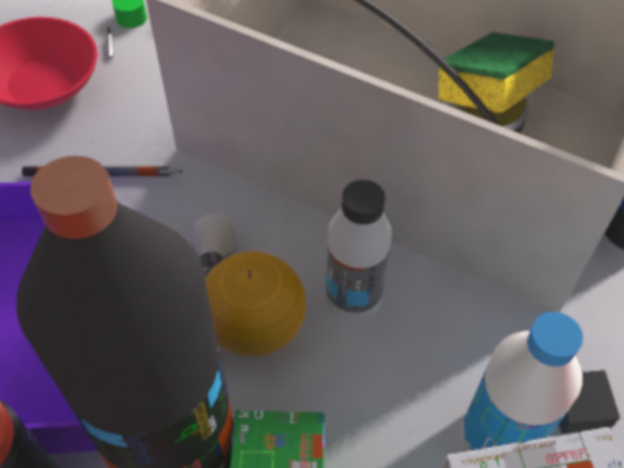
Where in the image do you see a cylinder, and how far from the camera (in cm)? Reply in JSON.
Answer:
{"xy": [128, 10], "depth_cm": 82.2}

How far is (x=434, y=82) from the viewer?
796mm

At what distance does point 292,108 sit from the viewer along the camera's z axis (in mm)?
617

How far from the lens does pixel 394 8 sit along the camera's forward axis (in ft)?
2.70

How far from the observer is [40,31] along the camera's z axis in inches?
31.51

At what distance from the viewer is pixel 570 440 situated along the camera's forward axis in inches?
15.94

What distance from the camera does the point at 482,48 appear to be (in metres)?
0.70

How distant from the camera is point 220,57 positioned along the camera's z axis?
2.019 ft

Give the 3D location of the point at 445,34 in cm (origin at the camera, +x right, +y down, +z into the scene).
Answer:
(14.0, -20.7, 81.5)

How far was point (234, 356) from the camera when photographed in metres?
0.61

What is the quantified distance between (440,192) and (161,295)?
1.008 ft

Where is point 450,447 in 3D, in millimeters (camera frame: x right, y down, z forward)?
(104, 161, 571)

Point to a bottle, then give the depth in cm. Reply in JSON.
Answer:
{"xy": [357, 252], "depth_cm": 55.6}

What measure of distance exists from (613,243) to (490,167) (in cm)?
19.9
